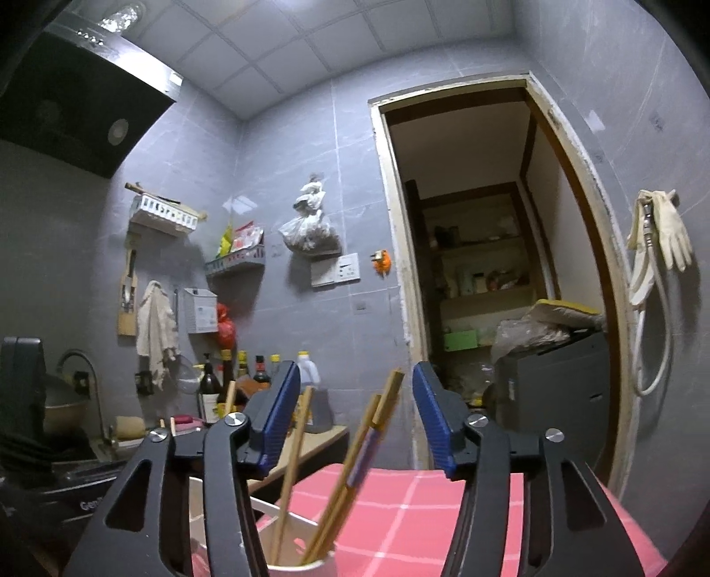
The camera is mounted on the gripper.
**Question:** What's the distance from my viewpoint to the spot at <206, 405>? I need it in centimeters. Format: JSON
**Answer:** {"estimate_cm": 76.6}

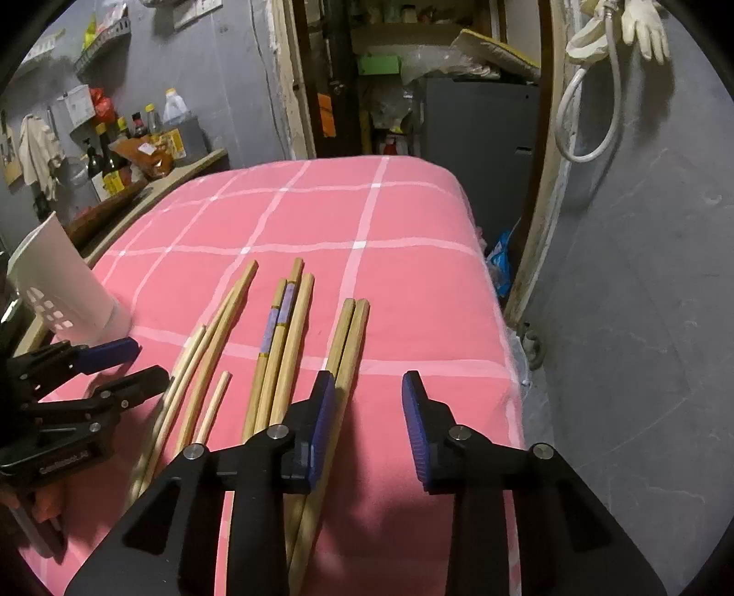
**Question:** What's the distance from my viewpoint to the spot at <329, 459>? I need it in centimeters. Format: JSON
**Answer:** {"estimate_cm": 11.7}

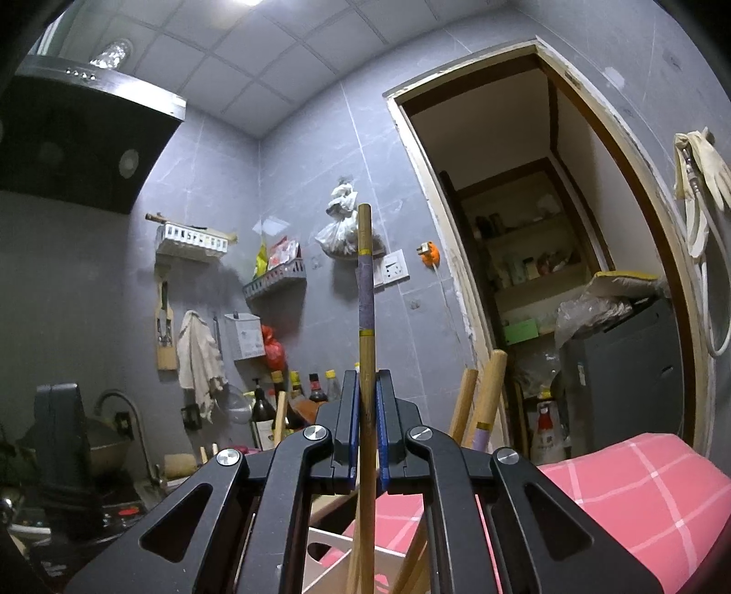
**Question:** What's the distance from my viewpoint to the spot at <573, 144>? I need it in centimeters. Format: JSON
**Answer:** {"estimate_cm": 109.1}

